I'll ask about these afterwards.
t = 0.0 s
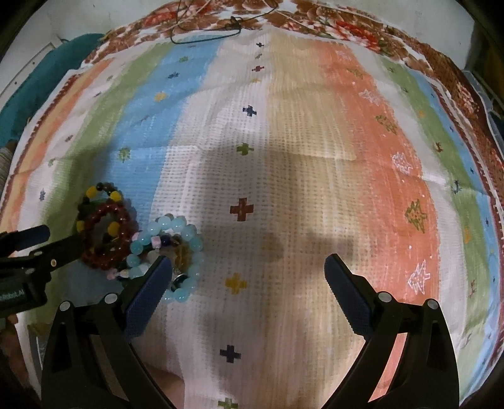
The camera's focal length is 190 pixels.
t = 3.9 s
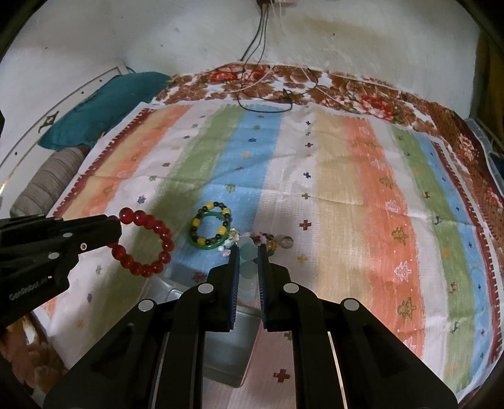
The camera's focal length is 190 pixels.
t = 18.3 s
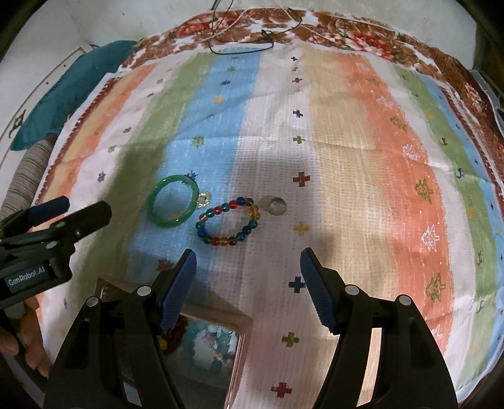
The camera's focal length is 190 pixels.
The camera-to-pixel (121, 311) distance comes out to 6 centimetres.
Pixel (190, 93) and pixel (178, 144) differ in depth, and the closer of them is pixel (178, 144).
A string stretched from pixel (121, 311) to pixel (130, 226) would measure 19 centimetres.
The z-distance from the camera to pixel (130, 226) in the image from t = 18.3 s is 22 centimetres.
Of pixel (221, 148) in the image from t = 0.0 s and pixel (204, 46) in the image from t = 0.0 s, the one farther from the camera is pixel (204, 46) in the image from t = 0.0 s.
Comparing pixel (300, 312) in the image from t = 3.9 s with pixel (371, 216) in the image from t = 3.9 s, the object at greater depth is pixel (371, 216) in the image from t = 3.9 s.
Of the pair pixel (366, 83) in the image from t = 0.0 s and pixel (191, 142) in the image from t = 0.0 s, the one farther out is pixel (366, 83) in the image from t = 0.0 s.
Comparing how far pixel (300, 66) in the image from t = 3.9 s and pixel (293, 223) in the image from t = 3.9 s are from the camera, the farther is pixel (300, 66) in the image from t = 3.9 s.
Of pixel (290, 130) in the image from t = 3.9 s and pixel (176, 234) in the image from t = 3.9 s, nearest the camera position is pixel (176, 234) in the image from t = 3.9 s.
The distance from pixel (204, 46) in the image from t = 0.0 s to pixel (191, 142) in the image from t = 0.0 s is 29 centimetres.
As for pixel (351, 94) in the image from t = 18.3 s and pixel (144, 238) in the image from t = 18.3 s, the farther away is pixel (351, 94) in the image from t = 18.3 s.
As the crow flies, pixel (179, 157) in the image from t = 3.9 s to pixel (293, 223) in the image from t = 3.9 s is 32 centimetres.
